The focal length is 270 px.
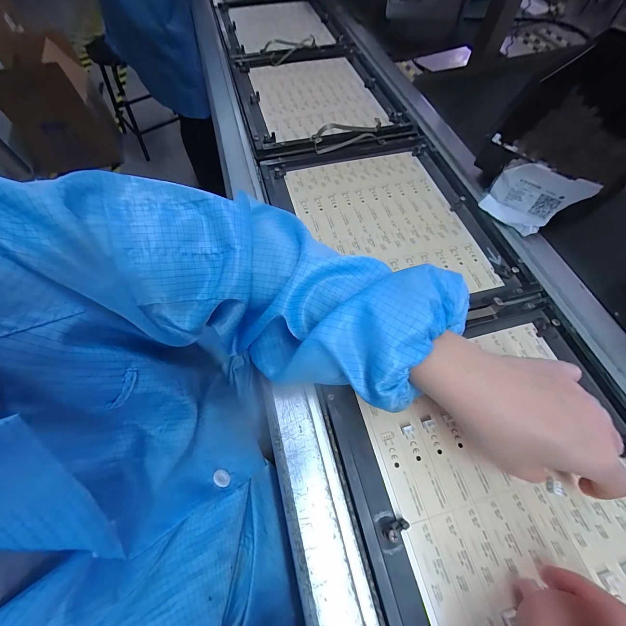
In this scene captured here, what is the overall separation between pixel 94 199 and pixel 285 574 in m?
0.477

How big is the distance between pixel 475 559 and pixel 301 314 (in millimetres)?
229

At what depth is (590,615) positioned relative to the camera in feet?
0.521

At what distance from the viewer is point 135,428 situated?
9.46 inches

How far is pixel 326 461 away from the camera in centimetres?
23.2

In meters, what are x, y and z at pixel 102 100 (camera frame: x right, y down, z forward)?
(-1.143, -1.159, 1.494)

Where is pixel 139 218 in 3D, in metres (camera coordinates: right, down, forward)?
(-0.127, -0.069, 0.201)

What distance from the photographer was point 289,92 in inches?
20.49

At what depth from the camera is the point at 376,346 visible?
0.172 meters

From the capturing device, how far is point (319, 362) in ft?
0.689

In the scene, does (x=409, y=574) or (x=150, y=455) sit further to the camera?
(x=150, y=455)

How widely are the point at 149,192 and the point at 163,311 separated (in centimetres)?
9.4

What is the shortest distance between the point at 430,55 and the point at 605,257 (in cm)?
59.1

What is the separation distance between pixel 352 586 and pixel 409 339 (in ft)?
0.600

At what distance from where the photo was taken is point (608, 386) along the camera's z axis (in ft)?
0.865

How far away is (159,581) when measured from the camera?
22.1cm

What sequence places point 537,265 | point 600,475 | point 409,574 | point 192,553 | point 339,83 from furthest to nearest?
point 339,83 → point 537,265 → point 192,553 → point 409,574 → point 600,475

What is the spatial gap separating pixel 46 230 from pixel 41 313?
5.3 centimetres

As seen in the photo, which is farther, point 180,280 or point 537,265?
point 537,265

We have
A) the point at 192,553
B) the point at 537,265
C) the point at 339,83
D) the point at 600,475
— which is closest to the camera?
the point at 600,475

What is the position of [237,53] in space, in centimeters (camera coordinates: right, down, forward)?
(-15.9, -54.5, 57.7)

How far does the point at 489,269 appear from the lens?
33.3 centimetres

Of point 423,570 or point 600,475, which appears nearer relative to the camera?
point 600,475
